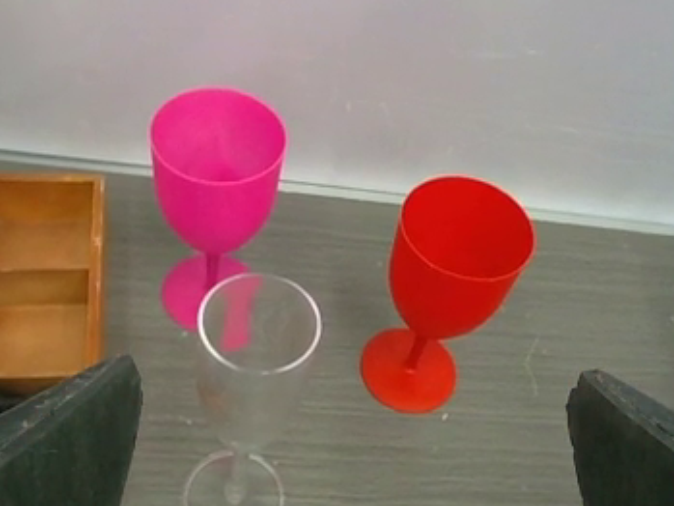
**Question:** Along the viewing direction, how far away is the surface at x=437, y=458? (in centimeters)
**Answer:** approx. 53.3 centimeters

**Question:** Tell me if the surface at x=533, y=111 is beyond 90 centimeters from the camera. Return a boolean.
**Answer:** false

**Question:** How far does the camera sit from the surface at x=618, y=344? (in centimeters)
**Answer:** approx. 62.7 centimeters

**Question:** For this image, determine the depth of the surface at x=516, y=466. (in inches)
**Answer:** approx. 21.2 inches

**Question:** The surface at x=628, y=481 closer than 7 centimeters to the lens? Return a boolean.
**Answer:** false

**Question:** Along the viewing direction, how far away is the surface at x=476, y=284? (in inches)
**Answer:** approx. 16.8 inches

